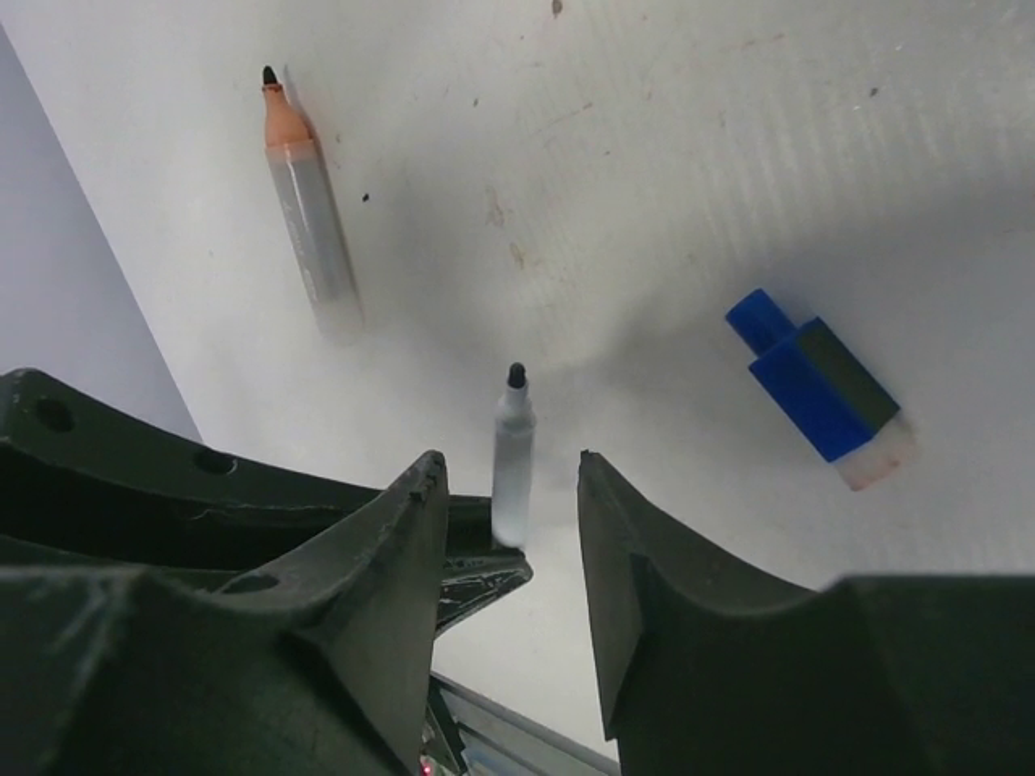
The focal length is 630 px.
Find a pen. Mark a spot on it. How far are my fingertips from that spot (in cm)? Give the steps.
Where the fingertips would meet: pixel (513, 466), depth: about 14.9 cm
Pen: pixel (303, 189), depth: about 22.9 cm
Ahead = object depth - fingertip depth = 22.9 - 14.9 = 8.0 cm
Right of the fingertips: about -7.8 cm
Down from the fingertips: about -9.2 cm
Distance = sqrt(ahead^2 + right^2 + down^2) = sqrt(8.0^2 + (-7.8)^2 + (-9.2)^2) = 14.5 cm
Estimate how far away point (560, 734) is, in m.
0.270
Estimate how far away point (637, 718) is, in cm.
8.0
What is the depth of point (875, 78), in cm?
9.5
